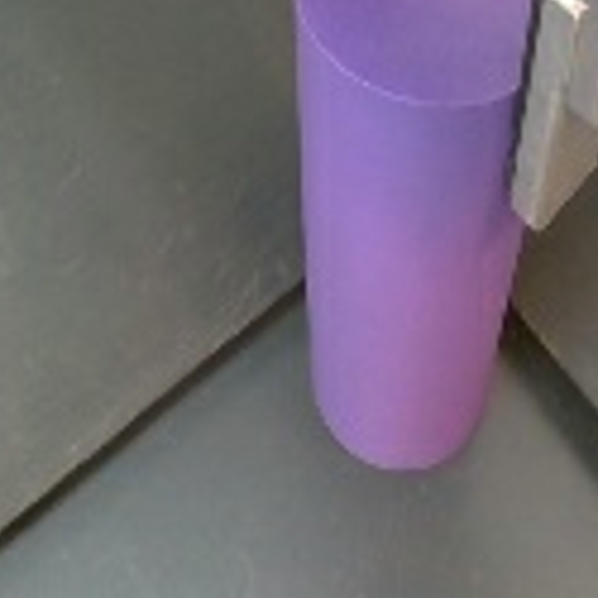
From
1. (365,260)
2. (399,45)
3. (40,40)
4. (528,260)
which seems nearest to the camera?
(399,45)

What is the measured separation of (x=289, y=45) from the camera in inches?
8.06

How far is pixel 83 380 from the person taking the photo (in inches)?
7.57

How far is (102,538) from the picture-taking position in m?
0.194

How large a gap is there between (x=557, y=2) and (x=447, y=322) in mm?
69

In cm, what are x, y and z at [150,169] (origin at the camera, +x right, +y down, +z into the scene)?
(-3.7, -2.5, 19.3)

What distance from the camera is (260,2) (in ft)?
0.657

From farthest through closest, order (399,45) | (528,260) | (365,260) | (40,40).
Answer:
(528,260) > (40,40) > (365,260) > (399,45)

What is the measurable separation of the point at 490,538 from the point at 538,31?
107 mm

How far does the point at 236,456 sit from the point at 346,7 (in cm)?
10.1

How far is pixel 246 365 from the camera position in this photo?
0.697ft

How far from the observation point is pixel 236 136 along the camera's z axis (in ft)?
0.661

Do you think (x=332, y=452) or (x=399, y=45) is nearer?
(x=399, y=45)

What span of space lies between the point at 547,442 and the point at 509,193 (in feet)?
0.249

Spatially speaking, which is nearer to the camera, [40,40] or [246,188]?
[40,40]

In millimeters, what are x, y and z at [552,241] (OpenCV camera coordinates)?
(69, -12, 197)

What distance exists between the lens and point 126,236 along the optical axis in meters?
0.193

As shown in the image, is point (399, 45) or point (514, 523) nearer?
point (399, 45)

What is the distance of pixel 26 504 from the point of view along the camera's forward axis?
190 millimetres

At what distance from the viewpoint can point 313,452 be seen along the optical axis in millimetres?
201

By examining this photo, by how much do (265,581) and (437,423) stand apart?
5.1cm

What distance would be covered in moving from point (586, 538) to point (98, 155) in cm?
14.1

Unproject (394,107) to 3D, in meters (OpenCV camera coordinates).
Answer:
(0.016, -0.024, 0.125)
